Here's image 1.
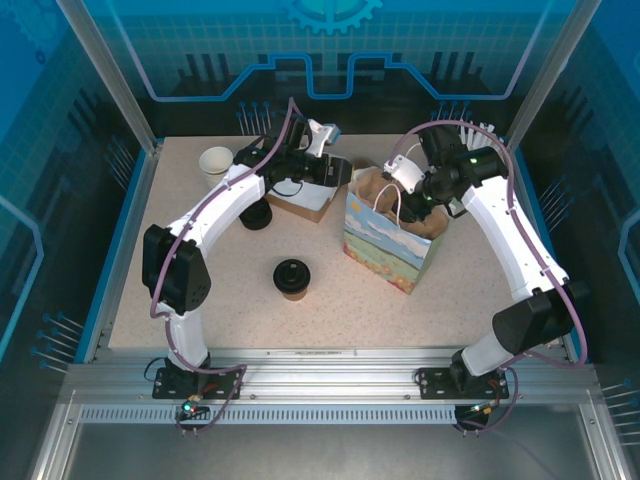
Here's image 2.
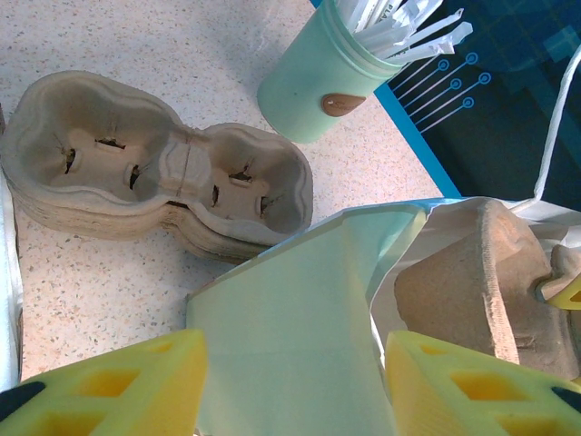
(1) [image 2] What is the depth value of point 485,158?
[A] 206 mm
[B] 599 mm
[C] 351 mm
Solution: B
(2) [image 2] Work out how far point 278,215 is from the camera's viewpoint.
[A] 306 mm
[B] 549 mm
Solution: A
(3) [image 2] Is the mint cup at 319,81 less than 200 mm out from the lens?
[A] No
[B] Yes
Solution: A
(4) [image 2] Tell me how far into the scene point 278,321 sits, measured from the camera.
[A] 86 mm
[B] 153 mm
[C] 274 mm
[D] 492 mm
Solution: B
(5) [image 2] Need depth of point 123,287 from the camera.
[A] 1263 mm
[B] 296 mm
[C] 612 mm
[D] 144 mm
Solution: B
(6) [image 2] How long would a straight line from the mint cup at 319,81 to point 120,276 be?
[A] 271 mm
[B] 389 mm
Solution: A
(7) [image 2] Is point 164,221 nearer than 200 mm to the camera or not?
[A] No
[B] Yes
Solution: A
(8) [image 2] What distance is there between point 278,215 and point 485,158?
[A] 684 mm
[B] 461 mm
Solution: B
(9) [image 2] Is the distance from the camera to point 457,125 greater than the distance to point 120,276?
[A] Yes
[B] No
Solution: A
